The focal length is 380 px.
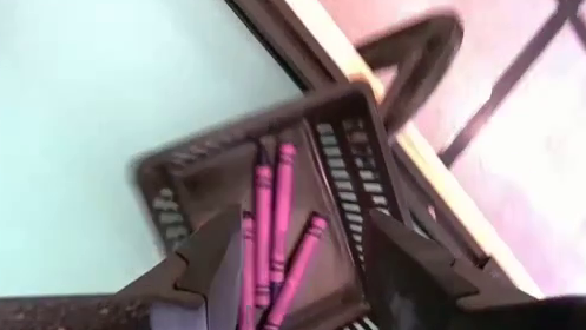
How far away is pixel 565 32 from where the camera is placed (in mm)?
1273

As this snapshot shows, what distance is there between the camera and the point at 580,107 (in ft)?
4.396

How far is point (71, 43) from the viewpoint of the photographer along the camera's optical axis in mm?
186

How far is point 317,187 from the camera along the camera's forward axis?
23.0cm

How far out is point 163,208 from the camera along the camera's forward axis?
0.554ft

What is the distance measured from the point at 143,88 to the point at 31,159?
0.216 ft

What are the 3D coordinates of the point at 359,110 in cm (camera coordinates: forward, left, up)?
(18.8, -3.2, 2.7)

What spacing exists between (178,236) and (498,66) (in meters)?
1.243

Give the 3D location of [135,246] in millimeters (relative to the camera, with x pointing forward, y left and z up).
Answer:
(202, 86, -45)

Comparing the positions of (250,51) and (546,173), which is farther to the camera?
(546,173)

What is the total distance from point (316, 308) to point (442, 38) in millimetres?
170

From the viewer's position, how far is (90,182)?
7.56 inches

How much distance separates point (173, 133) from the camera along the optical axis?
208mm

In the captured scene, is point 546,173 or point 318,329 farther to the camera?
point 546,173

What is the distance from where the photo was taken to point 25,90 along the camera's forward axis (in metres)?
0.178

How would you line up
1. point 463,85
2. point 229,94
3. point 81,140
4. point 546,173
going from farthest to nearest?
point 546,173, point 463,85, point 229,94, point 81,140

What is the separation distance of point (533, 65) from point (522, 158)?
0.969ft

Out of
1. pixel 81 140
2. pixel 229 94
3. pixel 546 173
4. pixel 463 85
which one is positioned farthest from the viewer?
pixel 546 173

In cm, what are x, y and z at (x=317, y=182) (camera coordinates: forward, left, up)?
(23.0, -1.4, -1.0)

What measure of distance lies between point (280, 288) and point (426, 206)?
0.333ft

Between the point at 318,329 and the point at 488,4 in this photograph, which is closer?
the point at 318,329

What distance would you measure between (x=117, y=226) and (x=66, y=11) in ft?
0.374

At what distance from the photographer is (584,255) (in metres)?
1.369
